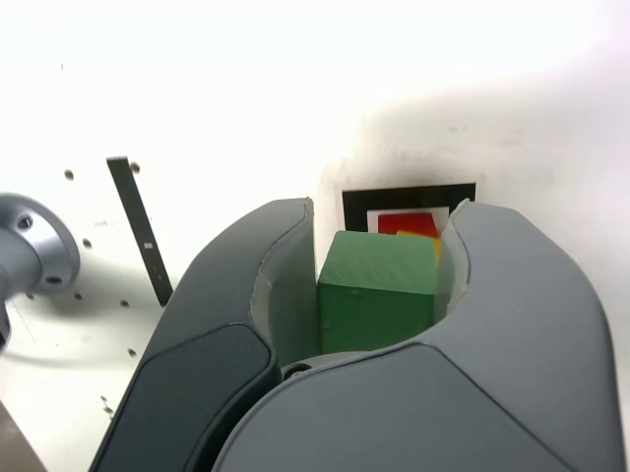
Give the depth of the point at (232, 197) relative to the camera. (in cm) No need to be exact. Don't use digits.
thirty-one centimetres
How far is the point at (174, 36) to the point at (232, 197), in cm? No need to be exact. Don't use digits.
twelve centimetres
Could you estimate how far the point at (160, 100) is from the camera, in cm? No need to be exact. Don't use digits.
twenty-nine centimetres
Tell me how far it is between the point at (446, 219) and the point at (445, 65). (in cm) No need to be exact. Don't use digits.
eleven centimetres
